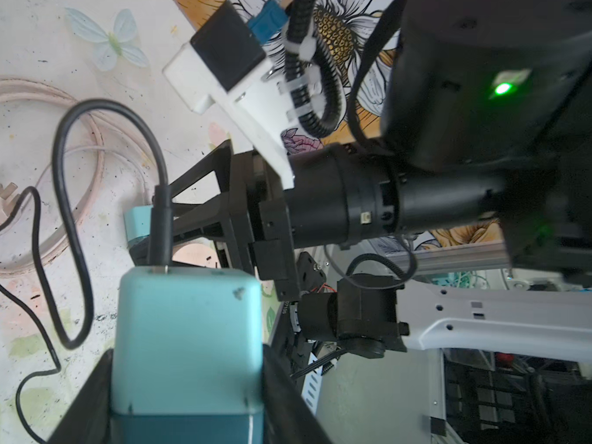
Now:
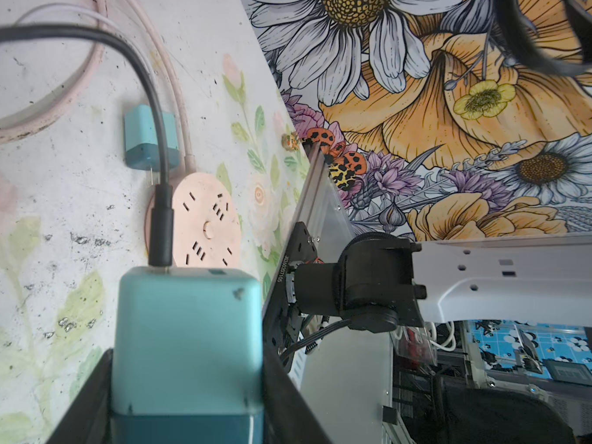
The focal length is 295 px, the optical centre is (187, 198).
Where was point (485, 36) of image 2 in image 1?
hidden
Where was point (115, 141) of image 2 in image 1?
[119, 235]
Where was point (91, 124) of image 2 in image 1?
[99, 229]
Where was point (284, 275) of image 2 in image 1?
[288, 307]
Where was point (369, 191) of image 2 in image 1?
hidden
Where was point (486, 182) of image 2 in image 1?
hidden
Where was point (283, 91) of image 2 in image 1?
hidden
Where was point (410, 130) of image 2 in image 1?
hidden
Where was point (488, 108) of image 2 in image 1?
hidden
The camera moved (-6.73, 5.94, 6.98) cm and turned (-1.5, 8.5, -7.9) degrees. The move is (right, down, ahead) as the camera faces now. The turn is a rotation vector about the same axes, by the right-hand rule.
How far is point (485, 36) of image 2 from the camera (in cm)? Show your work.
Match in image 1: hidden, so can't triangulate
Depth ≈ 40.9 cm
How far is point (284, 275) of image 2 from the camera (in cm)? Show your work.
Match in image 1: (288, 307)
Lens distortion: small, but non-square pixels can throw off triangulation
Depth ≈ 39.8 cm
